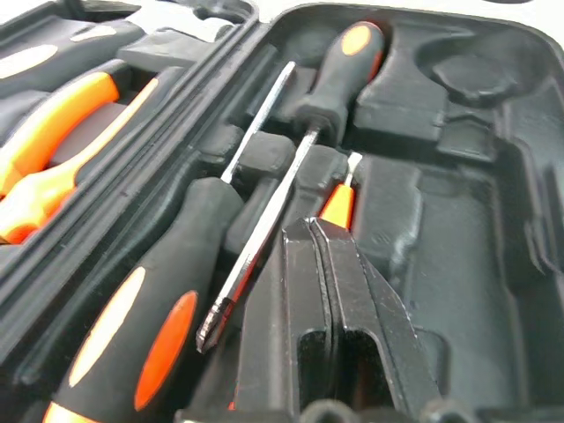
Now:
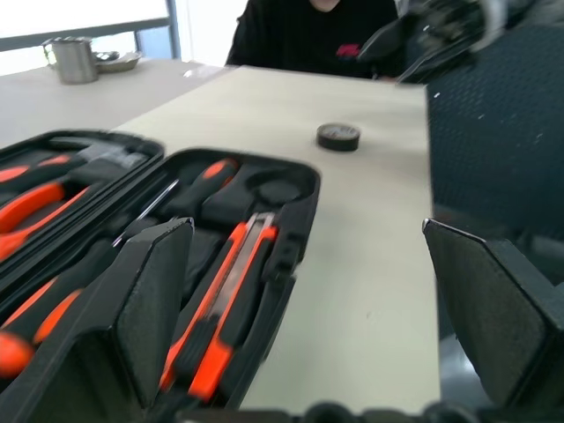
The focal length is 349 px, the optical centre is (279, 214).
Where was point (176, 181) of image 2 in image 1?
[292, 62]
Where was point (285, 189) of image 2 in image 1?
[484, 70]
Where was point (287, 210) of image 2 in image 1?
[517, 113]
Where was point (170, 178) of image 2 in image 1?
[280, 57]
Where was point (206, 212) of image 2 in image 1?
[368, 118]
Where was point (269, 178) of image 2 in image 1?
[445, 53]
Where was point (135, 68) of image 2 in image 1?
out of view
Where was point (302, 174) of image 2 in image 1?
[508, 42]
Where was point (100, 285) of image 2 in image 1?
on the gripper
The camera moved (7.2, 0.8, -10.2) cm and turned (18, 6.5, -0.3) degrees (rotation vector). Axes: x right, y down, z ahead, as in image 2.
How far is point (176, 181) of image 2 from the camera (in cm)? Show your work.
In image 1: (292, 62)
Lens distortion: small
Without the rotation = (292, 62) rotated by (-18, -6.5, 0.3) degrees = (253, 180)
Disparity in x = 253 - 176 = 77 px
Pixels from centre = 253 - 279 = -26 px
Depth = (focal length * move right - pixels from centre * move ahead) / disparity = (349 * 7.2 - (-26) * (-10.2)) / 77 = (2512.8 - 265.2) / 77 = 2247.6 / 77 = 29.2 cm
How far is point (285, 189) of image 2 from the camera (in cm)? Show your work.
In image 1: (484, 70)
Lens distortion: small
Without the rotation = (484, 70) rotated by (-18, -6.5, 0.3) degrees = (422, 192)
Disparity in x = 422 - 285 = 137 px
Pixels from centre = 422 - 279 = 143 px
Depth = (focal length * move right - pixels from centre * move ahead) / disparity = (349 * 7.2 - 143 * (-10.2)) / 137 = (2512.8 - (-1458.6)) / 137 = 3971.4 / 137 = 29.0 cm
